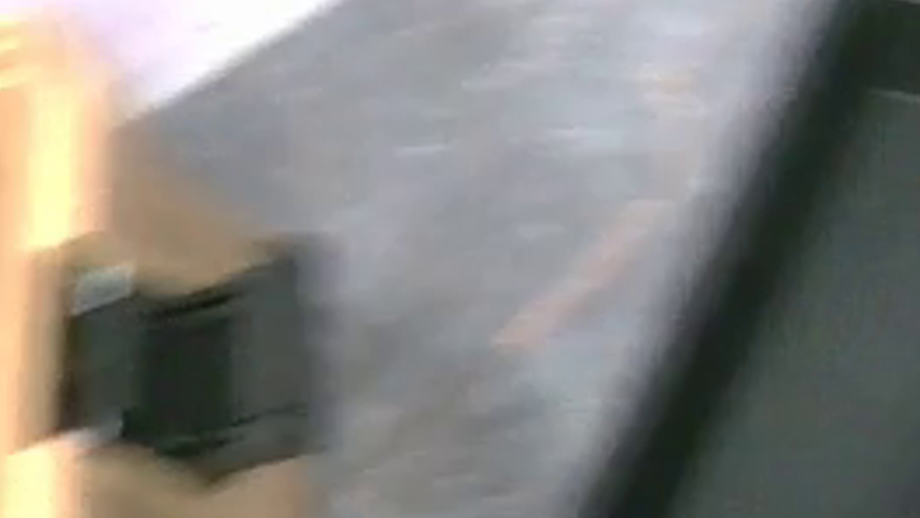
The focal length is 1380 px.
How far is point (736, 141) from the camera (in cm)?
44.4
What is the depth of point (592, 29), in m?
0.480
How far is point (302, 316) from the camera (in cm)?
33.0
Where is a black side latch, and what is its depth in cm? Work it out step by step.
Location: (187, 376)
Opposite edges: (63, 379), (314, 356)
Apparent span = √((314 − 63)² + (379 − 356)²) = 252 px
True span ≈ 6.5 cm
Depth = focal length × true span / apparent span = 1380 × 6.5 / 252 = 35.6 cm
